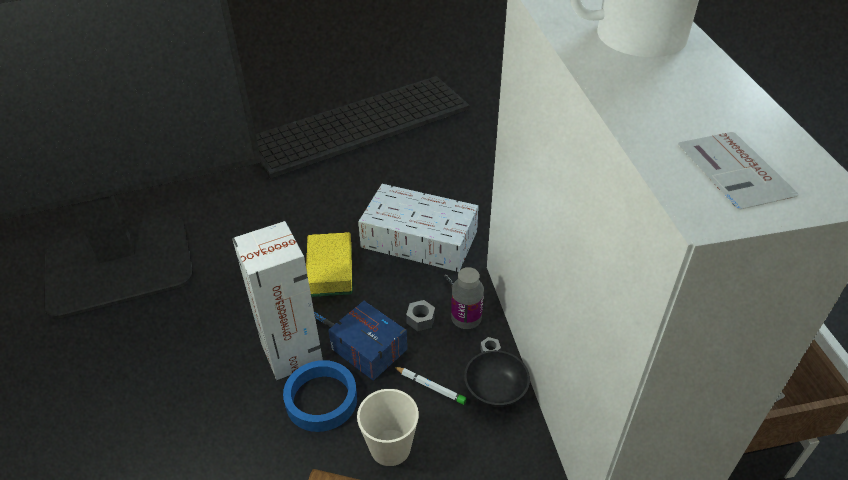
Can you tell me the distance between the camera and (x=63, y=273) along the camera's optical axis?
3.651ft

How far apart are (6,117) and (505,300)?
716 millimetres

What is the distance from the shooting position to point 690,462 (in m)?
0.749

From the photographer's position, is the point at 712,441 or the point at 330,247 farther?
the point at 330,247

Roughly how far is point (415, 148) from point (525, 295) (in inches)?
20.21

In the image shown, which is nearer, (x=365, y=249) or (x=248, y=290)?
(x=248, y=290)

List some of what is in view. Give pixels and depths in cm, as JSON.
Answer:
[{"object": "cup", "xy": [388, 423], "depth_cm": 90.9}, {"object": "box", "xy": [419, 227], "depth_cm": 110.9}]

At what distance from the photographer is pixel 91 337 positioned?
1034 millimetres

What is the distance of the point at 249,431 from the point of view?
921 millimetres

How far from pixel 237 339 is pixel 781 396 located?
28.41 inches

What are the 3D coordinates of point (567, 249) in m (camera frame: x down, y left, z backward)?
(0.010, -0.151, -0.745)

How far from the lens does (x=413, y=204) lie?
1149 mm

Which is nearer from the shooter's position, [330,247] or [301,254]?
[301,254]

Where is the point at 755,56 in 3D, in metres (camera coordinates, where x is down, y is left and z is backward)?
(-0.413, -0.745, -1.588)

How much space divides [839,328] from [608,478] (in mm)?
523

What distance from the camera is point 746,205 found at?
0.526m

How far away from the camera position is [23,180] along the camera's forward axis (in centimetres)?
97.8

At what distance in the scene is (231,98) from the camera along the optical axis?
39.64 inches
